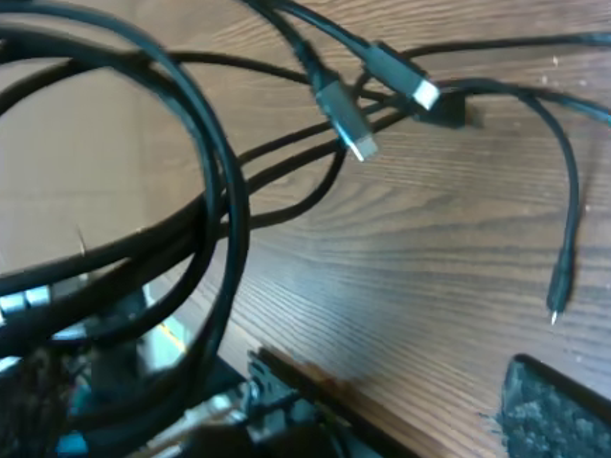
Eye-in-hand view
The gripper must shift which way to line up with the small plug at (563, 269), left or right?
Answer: right
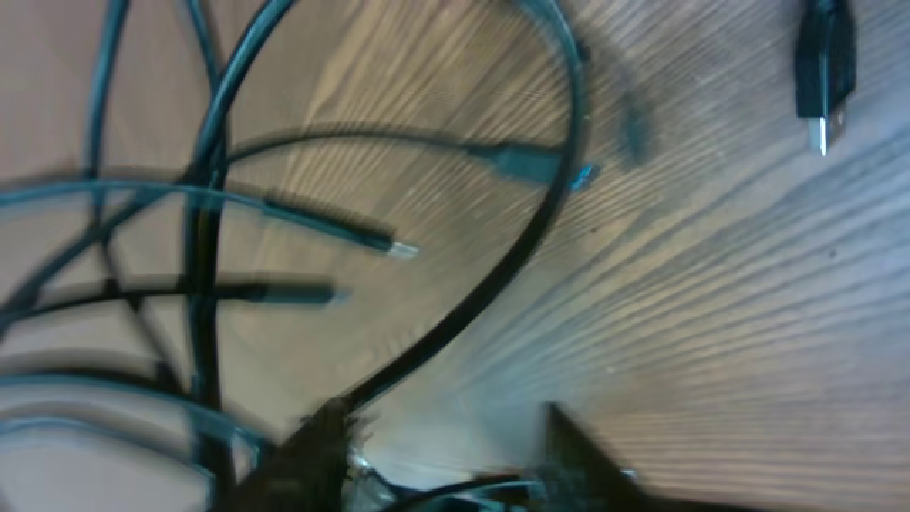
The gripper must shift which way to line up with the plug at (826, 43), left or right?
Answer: right
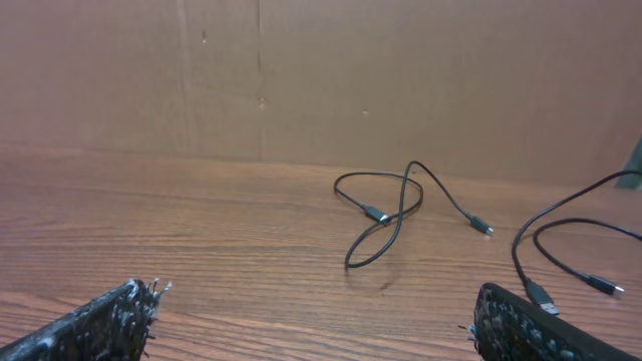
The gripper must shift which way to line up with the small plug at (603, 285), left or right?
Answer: right
